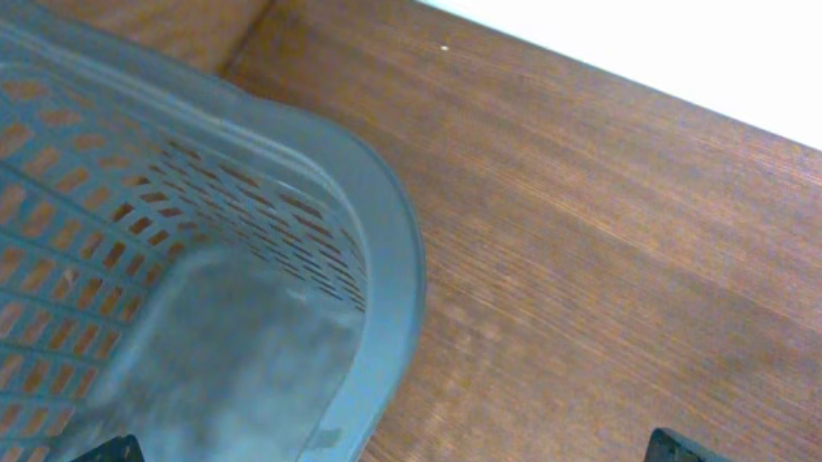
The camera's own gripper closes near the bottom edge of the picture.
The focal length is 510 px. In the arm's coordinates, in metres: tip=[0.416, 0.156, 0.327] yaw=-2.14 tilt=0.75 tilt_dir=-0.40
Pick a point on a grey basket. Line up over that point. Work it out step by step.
Grey basket: pixel (114, 185)
Where the gripper would land: (461, 437)
Offset right in the image ≈ -0.246 m
Offset up in the image ≈ 0.174 m
Image right, in the arm's axes = (cos(yaw), sin(yaw)) = (cos(-2.14), sin(-2.14)) = (-0.539, -0.842)
Image up, in the arm's axes = (-sin(yaw), cos(yaw)) = (0.842, -0.539)
Move = offset right * image right + offset up * image up = -0.246 * (-0.539, -0.842) + 0.174 * (0.842, -0.539) = (0.279, 0.113) m
Target = tip + move = (0.416, 0.156) + (0.279, 0.113) = (0.695, 0.269) m
Length of the move = sqrt(0.279^2 + 0.113^2) = 0.301 m
Lined up before the move (within 0.02 m)? 0.301 >= 0.02, so no
